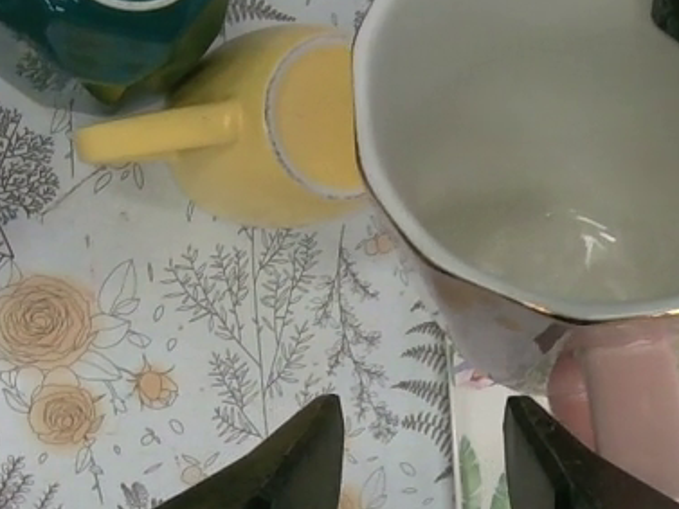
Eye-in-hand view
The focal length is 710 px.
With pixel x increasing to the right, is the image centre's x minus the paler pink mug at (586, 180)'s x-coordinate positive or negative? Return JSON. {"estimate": "negative"}
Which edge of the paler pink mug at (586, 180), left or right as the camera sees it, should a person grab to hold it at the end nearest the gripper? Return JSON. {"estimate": "left"}
